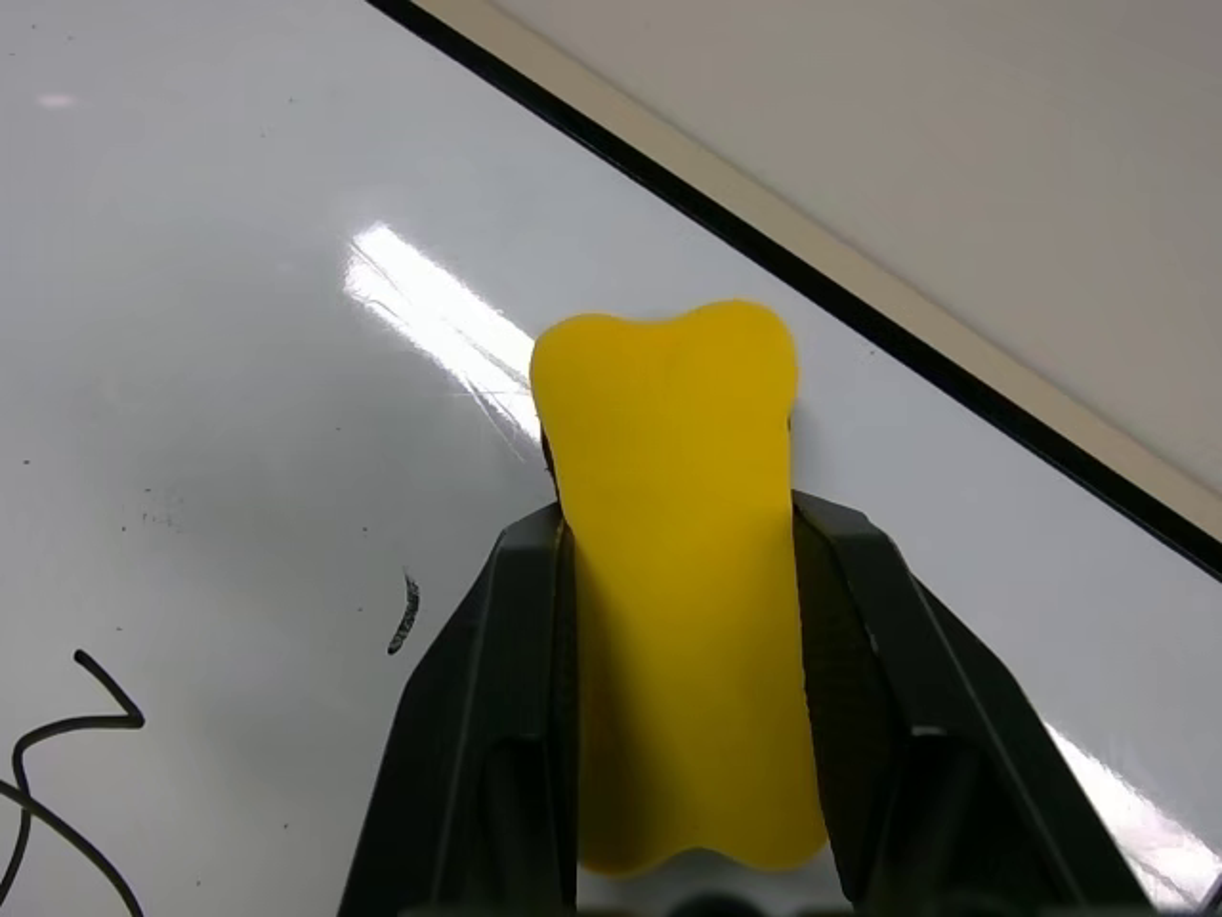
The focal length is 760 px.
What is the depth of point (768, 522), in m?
0.091
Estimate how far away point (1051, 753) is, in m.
0.062
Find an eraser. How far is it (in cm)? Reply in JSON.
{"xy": [682, 574], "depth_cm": 8.9}
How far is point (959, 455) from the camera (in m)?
0.116
